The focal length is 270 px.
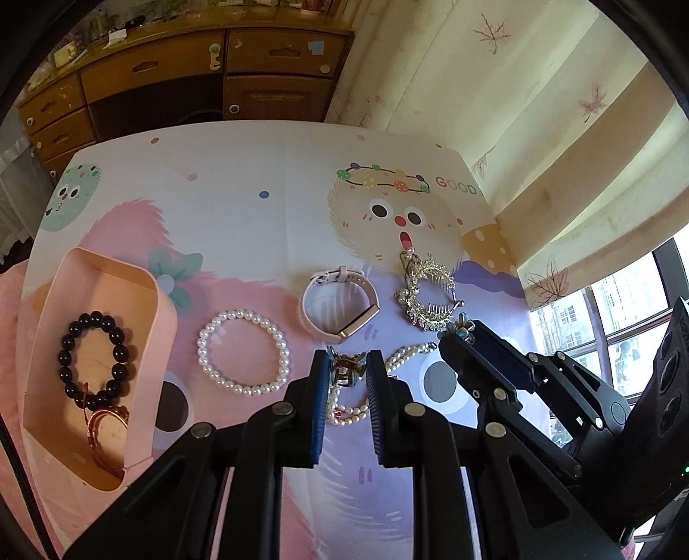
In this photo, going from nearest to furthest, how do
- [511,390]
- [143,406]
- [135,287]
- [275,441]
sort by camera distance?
[275,441] < [511,390] < [143,406] < [135,287]

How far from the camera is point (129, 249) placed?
0.195 metres

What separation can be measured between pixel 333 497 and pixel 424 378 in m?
0.137

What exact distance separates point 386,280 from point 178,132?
33.6 cm

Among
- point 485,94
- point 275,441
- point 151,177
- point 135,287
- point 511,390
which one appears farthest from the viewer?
point 485,94

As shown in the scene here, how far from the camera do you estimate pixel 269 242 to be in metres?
0.240

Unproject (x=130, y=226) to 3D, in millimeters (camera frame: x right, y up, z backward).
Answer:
(-219, 68, -203)

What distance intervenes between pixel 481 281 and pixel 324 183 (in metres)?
0.222

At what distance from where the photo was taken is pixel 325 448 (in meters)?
0.187

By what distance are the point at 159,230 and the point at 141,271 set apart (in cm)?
7.9

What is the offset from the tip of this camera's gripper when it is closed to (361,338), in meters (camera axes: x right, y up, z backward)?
(0.016, -0.006, -0.099)

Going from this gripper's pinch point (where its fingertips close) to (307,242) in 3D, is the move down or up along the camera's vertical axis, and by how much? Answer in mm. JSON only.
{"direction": "up", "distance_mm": 82}

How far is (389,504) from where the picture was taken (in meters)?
0.179

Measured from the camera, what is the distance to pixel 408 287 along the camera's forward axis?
0.844ft

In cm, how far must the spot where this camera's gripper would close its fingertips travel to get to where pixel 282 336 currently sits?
9.6

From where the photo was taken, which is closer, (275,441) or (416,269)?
(275,441)

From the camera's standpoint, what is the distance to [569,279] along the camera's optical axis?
239mm

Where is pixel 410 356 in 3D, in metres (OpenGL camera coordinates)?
(0.061, -0.058, -0.233)

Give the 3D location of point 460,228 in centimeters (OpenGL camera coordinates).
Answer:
(15.7, 8.5, -32.2)

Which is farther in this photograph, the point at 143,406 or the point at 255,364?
the point at 255,364

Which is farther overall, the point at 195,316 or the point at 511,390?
the point at 195,316

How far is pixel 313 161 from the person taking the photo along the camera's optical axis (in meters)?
0.293

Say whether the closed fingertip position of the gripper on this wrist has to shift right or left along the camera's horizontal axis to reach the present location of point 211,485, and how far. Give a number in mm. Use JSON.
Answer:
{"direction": "left", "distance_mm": 36}

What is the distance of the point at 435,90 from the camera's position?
31.1cm

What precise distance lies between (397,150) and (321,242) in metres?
0.213

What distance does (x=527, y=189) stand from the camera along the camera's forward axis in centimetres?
27.9

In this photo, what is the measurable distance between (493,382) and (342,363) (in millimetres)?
80
